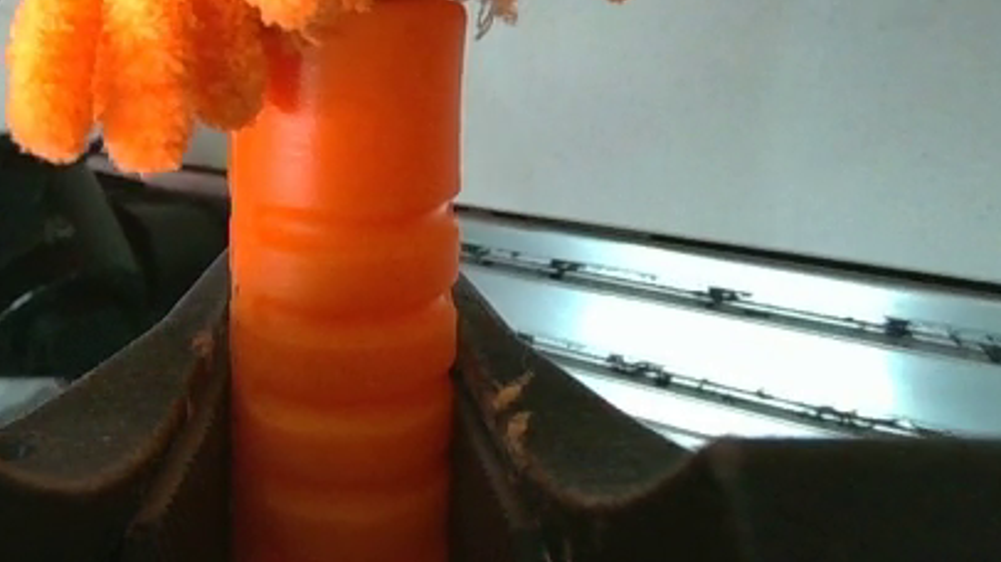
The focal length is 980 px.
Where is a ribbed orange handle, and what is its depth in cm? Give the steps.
Position in the image: (346, 166)
Edge pixels: (233, 366), (447, 373)
Apparent span = √((447 - 233)² + (373 - 366)²) = 214 px
Actual span ≈ 2.2 cm
Distance from the camera = focal length · actual span / apparent span = 980 · 2.2 / 214 = 10.1 cm
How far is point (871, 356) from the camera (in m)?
0.30
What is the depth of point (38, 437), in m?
0.08
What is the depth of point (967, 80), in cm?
28.6
